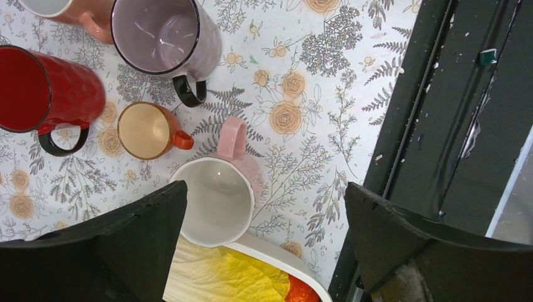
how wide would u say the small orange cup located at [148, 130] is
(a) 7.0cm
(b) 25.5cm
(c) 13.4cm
a
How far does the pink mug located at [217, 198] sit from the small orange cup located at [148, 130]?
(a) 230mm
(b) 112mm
b
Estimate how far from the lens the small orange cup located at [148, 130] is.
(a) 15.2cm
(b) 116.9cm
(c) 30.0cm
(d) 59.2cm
c
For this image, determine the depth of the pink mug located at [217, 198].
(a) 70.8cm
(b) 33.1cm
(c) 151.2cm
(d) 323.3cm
b
